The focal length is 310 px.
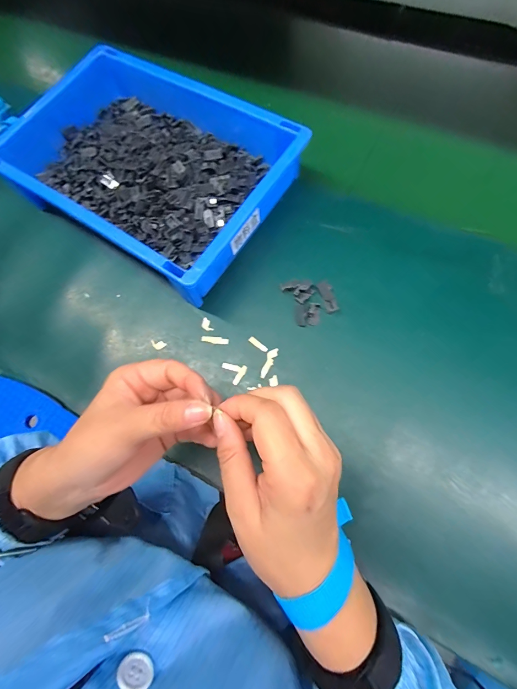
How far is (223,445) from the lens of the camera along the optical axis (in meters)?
0.181

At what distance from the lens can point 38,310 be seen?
383 mm

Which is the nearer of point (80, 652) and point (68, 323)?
point (80, 652)

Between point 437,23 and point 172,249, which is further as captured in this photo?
point 437,23

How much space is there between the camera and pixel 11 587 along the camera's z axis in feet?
0.647

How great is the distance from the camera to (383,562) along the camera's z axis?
26.9 cm

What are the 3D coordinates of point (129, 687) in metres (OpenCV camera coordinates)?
(-0.070, 0.187, 0.172)

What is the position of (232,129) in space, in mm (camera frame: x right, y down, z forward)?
(-41, -334, 488)

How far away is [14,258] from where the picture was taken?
0.407 m

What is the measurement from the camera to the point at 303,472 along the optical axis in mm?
155

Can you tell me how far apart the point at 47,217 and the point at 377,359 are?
1.474 ft

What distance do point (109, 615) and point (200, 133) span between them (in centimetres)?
47.0

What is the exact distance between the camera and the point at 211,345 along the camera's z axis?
0.336 meters

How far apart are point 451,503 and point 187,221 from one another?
0.379 m

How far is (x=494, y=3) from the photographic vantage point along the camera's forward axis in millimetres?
456

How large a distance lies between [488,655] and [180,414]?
1.001ft

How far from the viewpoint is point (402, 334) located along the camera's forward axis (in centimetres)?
33.2

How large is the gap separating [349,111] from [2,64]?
0.651 meters

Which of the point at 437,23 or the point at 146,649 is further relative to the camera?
the point at 437,23

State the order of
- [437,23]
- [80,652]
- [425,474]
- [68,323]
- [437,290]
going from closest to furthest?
[80,652] < [425,474] < [437,290] < [68,323] < [437,23]

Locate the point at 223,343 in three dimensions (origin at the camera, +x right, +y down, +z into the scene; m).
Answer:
(-0.037, -0.001, 0.335)

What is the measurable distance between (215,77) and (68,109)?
0.710ft

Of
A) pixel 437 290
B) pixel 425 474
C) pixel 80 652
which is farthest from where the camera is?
pixel 437 290
